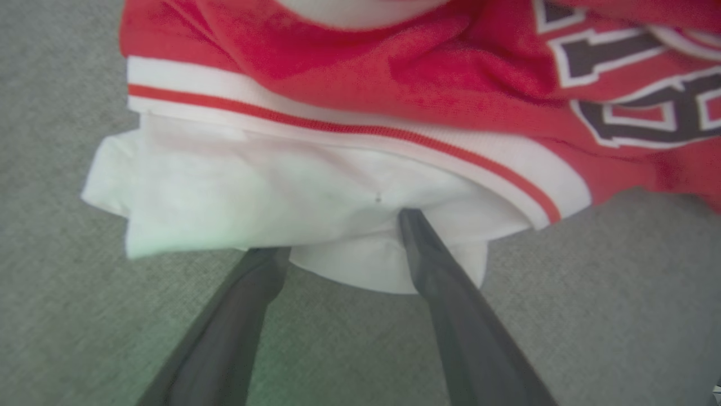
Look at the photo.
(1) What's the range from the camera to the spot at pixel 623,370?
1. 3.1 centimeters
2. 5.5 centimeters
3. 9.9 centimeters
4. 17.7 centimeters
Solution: 3
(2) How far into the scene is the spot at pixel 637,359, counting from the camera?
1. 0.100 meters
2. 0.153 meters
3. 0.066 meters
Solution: 1
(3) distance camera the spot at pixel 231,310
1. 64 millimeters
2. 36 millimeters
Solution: 1
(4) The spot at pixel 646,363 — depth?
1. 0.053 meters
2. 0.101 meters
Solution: 2
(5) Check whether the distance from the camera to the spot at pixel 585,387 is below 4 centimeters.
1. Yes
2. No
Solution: 2
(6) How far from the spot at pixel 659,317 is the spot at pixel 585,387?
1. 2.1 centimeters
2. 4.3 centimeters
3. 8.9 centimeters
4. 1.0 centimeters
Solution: 2
